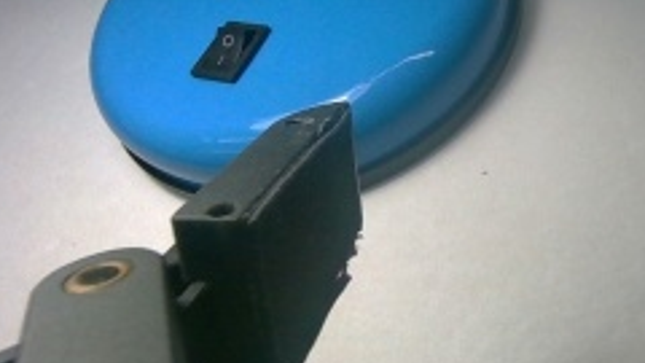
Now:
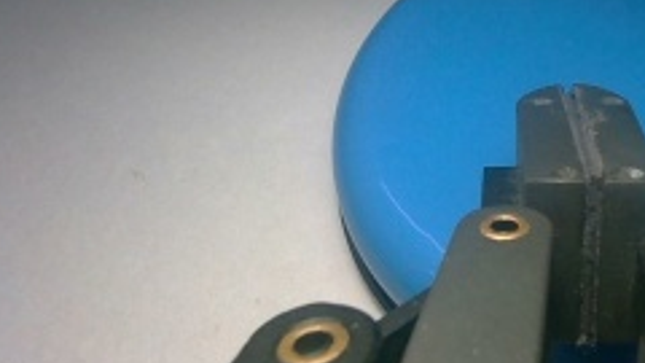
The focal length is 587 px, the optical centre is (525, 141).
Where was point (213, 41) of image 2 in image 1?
[34, 14]
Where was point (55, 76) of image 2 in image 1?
out of view
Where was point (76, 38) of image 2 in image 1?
out of view
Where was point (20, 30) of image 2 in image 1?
out of view
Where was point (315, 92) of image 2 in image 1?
hidden
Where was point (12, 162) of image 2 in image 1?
out of view
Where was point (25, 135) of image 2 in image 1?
out of view
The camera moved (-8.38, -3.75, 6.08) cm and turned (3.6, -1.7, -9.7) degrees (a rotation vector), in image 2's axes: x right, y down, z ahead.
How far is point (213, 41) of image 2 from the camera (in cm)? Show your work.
Match in image 1: (34, 14)
Lens distortion: small
Corrected for the turn = (34, 14) rotated by (-3.6, 1.7, 9.7) degrees = (94, -22)
Parallax in x = 94 - 213 = -119 px
Pixels from centre = 94 - 525 = -431 px
Depth = (focal length · move right - pixels from centre · move ahead) / parallax = (587 · (-8.38) - (-431) · 6.08) / (-119) = (-4919.06 - (-2620.48)) / (-119) = -2298.58 / (-119) = 19.3 cm
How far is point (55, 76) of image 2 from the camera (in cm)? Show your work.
Match in image 1: out of view, so can't triangulate
Depth by eye ≈ 18.2 cm
